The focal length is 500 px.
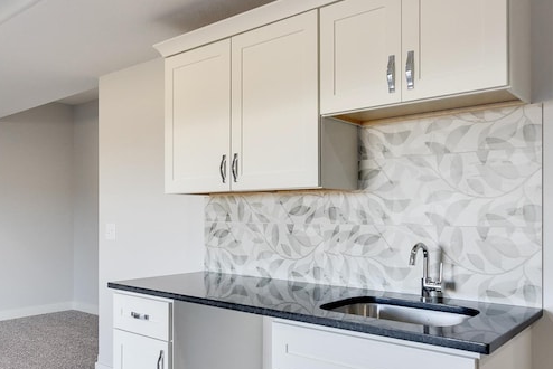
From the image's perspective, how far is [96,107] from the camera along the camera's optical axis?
239 inches

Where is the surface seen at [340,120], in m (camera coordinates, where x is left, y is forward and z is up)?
(-0.29, 2.24, 0.29)

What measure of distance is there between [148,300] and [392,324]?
4.34ft

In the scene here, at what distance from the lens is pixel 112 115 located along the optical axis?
12.6ft

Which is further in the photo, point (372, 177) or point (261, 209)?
point (261, 209)

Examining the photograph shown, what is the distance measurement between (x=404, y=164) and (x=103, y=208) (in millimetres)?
2616

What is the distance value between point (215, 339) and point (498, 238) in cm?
143

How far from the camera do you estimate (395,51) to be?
6.22ft

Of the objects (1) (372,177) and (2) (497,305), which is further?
(1) (372,177)

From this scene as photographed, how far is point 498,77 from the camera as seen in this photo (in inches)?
64.6

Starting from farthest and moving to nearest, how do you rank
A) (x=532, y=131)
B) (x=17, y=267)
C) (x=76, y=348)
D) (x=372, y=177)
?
(x=17, y=267) → (x=76, y=348) → (x=372, y=177) → (x=532, y=131)

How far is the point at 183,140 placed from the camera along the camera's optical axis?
272 cm

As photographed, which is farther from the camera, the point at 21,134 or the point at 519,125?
the point at 21,134

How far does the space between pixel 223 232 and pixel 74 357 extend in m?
2.27

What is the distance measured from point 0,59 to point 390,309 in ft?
10.1

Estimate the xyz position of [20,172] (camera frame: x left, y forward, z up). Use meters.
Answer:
(3.02, 6.00, 0.13)

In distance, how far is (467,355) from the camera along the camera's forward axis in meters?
1.38

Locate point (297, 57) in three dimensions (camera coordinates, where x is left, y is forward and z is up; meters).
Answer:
(-0.09, 2.23, 0.56)

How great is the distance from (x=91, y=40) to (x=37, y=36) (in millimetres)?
294

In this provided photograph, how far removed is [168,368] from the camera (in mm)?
2317

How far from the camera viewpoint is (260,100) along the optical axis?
93.1 inches

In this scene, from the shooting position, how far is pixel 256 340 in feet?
8.74

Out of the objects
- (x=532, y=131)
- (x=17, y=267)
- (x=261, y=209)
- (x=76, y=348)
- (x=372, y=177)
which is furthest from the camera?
(x=17, y=267)
